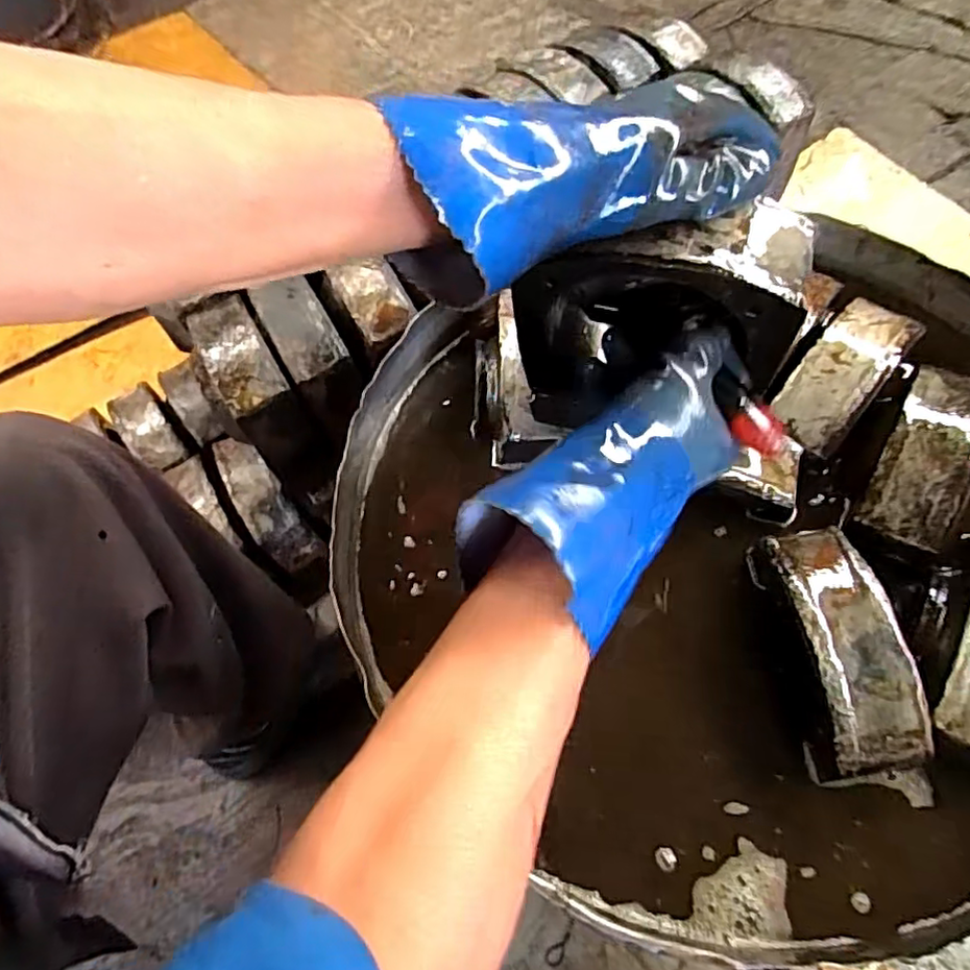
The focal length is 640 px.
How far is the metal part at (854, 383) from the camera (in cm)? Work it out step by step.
Edges: (890, 311), (792, 438)
True size ≈ 13.2 cm
Size in pixels = √((890 - 792)² + (438 - 311)²) = 160 px
Depth = focal length × true size / size in pixels = 640 × 13.2 / 160 = 52.8 cm
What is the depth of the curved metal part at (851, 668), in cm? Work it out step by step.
Edges: (795, 533), (899, 769)
True size ≈ 17.3 cm
Size in pixels = √((899 - 795)² + (769 - 533)²) = 258 px
Depth = focal length × true size / size in pixels = 640 × 17.3 / 258 = 42.9 cm
